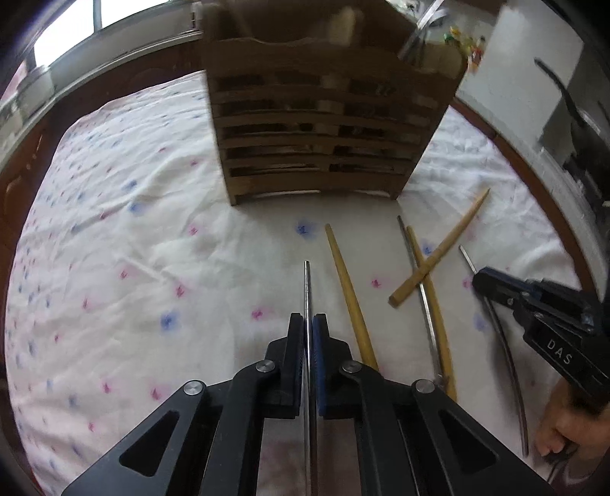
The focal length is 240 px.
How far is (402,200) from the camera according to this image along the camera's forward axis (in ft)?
0.618

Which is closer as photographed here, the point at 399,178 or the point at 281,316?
the point at 281,316

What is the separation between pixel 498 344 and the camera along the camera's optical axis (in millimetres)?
134

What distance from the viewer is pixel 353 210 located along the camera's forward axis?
0.568ft

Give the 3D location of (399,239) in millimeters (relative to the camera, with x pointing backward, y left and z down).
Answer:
(-167, -68, -17)

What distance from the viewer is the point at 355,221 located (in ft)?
0.554

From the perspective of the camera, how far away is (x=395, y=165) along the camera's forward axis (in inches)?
6.16

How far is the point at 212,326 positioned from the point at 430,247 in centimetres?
16.5

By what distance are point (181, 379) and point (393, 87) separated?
200 mm

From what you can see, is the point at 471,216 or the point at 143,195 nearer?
the point at 143,195

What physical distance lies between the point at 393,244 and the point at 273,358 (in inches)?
4.76

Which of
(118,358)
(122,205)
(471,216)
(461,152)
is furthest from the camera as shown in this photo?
(461,152)

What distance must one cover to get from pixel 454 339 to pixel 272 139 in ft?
0.578

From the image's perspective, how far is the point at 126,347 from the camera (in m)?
0.104

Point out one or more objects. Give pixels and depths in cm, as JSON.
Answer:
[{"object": "steel chopstick", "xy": [307, 282], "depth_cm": 13.9}]

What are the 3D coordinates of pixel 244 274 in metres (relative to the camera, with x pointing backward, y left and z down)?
(-0.138, 0.039, 0.008)

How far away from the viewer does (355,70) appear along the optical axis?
0.290 feet

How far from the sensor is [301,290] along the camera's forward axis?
138 millimetres
